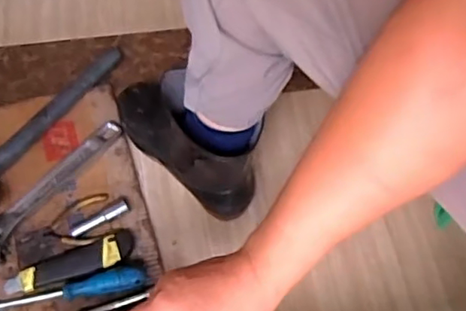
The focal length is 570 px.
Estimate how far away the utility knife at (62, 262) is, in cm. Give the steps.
Edge pixels: (4, 291), (134, 241)
Physical span across the line of sight: about 17.4 cm
Span in pixels = sqrt((134 - 4)^2 + (291 - 241)^2) = 139 px
Depth = focal length * physical span / span in pixels = 570 * 17.4 / 139 = 71.4 cm
